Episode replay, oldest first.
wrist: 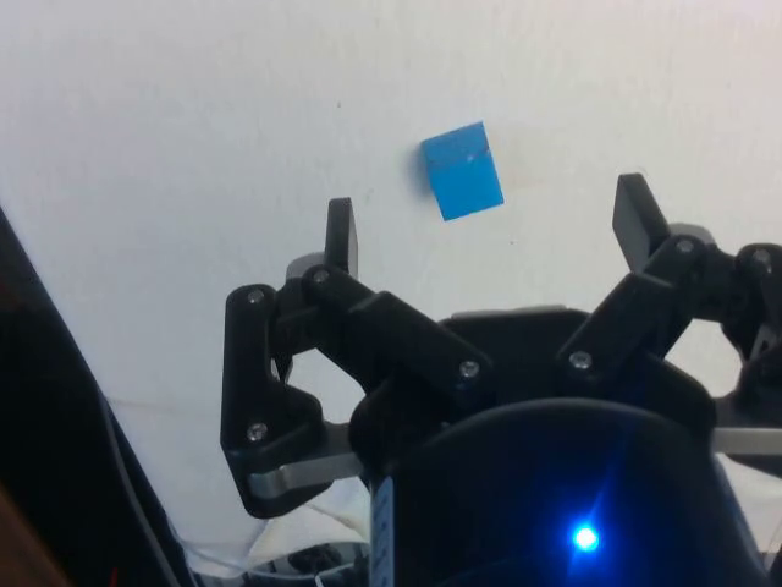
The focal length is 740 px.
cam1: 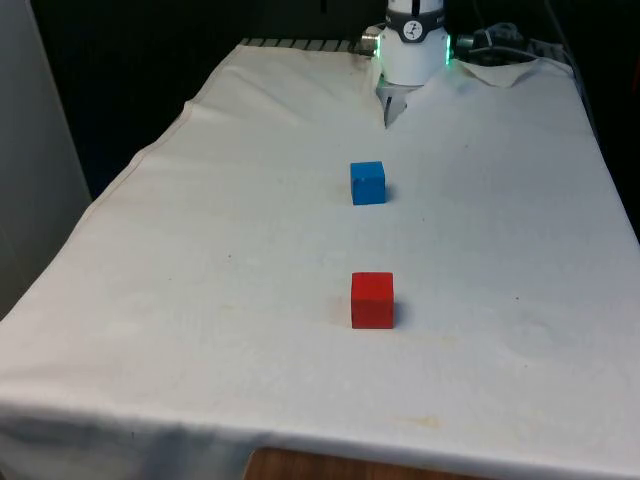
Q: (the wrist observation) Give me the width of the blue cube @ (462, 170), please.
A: About 0.049m
